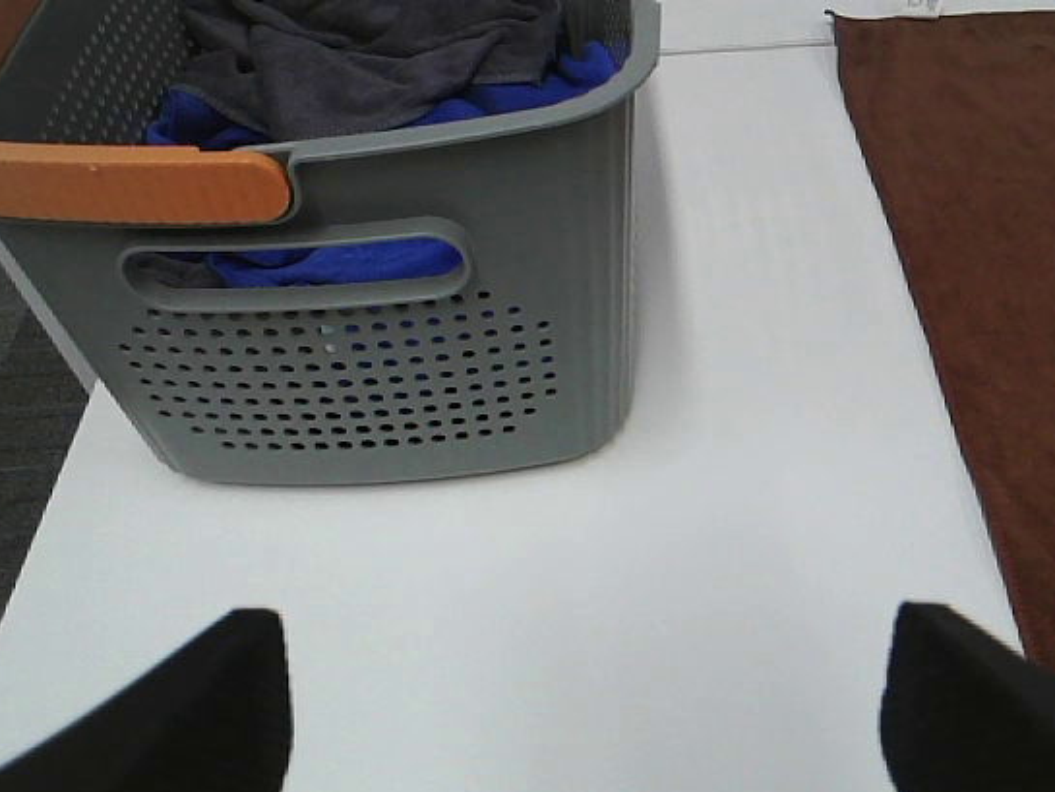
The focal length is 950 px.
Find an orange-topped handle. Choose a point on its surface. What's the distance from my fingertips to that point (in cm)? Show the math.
Where the fingertips would meet: pixel (584, 673), depth ≈ 12.1 cm
Orange-topped handle: pixel (126, 184), depth ≈ 29.6 cm
Forward = object depth − fingertip depth = 29.6 − 12.1 = 17.5 cm
Right of the fingertips ≈ -14.1 cm
Down from the fingertips ≈ -10.5 cm
Distance = √(forward² + right² + down²) = √(17.5² + (-14.1)² + (-10.5)²) = 24.8 cm
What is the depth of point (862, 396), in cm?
46.2
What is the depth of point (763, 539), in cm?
41.1
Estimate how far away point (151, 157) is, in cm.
29.3
